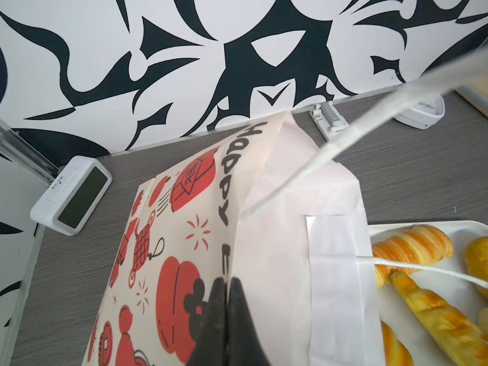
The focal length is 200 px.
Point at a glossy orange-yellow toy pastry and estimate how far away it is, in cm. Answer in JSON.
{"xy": [454, 332], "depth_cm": 24.2}
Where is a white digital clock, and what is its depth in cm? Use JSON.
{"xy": [66, 205], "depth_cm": 36.1}
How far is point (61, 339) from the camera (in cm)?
31.3
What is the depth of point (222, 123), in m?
0.545
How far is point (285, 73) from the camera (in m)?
0.482
